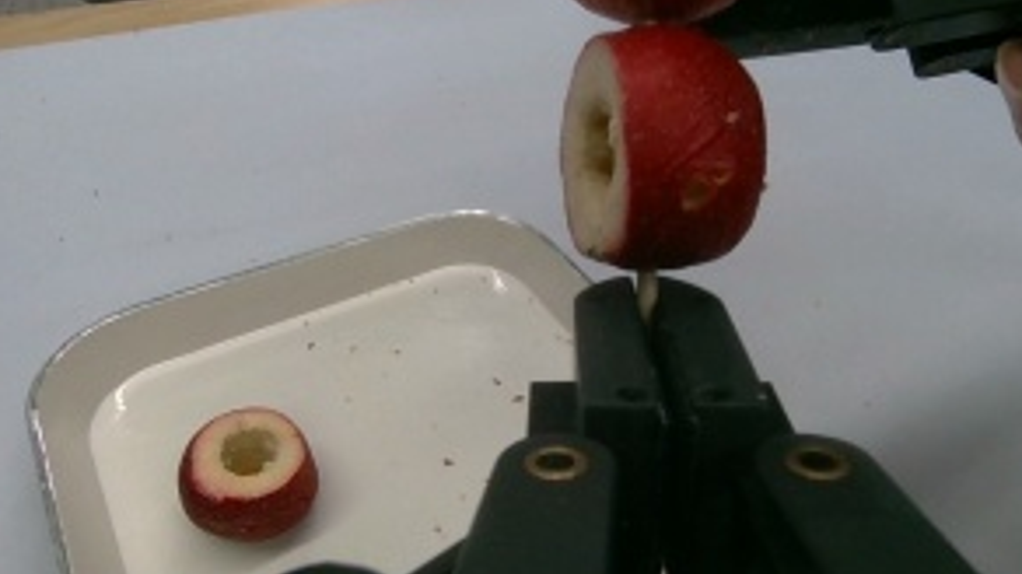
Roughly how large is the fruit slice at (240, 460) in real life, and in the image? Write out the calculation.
Real size ≈ 3.1 cm
Endpoints: (225, 413), (266, 536)
Apparent size = sqrt((266 - 225)^2 + (536 - 413)^2) = 130 px
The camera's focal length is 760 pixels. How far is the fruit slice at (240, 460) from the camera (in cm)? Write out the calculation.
Depth = focal length * real size / apparent size = 760 * 3.1 / 130 = 18.1 cm
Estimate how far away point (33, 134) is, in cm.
30.0
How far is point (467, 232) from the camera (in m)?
0.26
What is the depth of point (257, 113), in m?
0.33
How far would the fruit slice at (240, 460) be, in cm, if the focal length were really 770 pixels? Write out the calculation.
Depth = focal length * real size / apparent size = 770 * 3.1 / 130 = 18.4 cm
